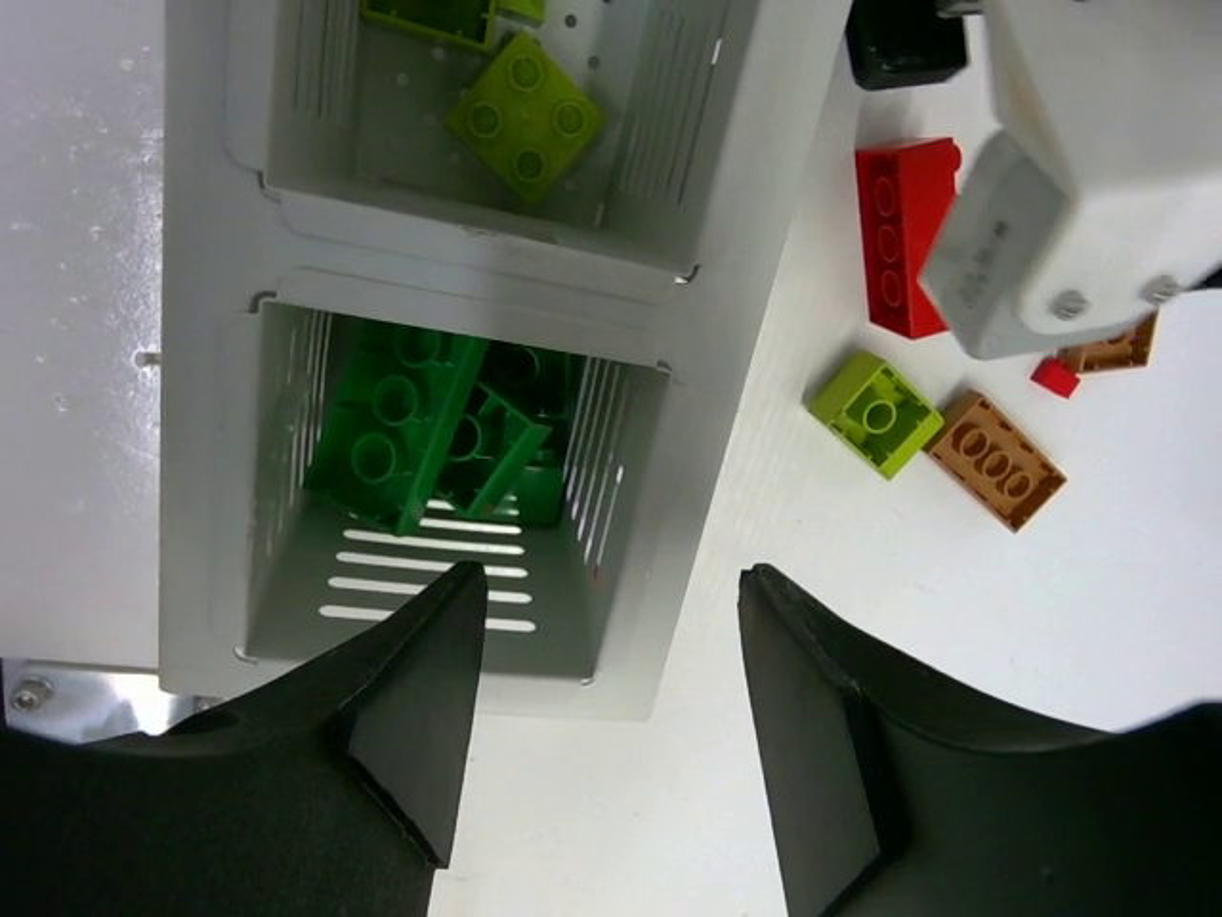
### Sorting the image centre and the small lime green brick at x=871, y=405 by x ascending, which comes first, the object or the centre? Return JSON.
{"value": "the centre"}

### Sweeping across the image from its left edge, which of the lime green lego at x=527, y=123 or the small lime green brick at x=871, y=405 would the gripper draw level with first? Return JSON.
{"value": "the lime green lego"}

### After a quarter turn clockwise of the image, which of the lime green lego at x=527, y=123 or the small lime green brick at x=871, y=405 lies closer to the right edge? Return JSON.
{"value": "the lime green lego"}

